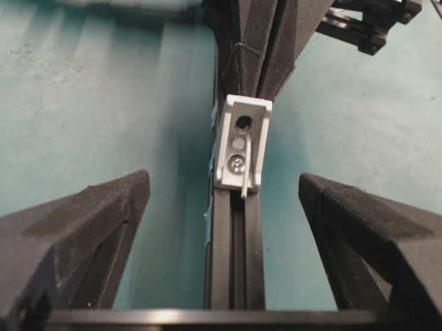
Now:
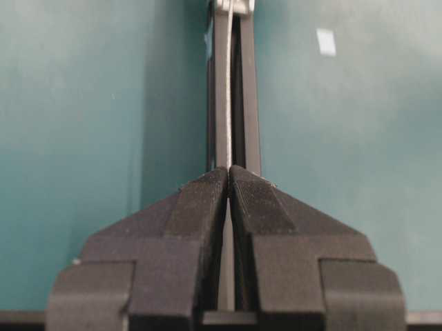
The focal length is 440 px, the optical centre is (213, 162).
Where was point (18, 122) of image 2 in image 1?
out of view
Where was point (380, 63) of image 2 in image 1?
hidden
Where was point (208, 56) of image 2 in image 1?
[207, 242]
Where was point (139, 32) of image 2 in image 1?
hidden
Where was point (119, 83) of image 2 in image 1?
hidden
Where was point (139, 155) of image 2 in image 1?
out of view
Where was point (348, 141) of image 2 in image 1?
out of view
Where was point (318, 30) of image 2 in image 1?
hidden
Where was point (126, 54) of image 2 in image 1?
hidden
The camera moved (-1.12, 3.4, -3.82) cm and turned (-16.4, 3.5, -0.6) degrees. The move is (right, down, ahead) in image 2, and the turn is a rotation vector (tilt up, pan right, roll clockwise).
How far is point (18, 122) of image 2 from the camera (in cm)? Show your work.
Same point in image 1: out of view, so can't triangulate
Depth by eye ≈ 20.9 cm
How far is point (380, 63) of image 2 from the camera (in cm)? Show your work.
Same point in image 1: hidden, so can't triangulate
Depth by eye ≈ 28.0 cm
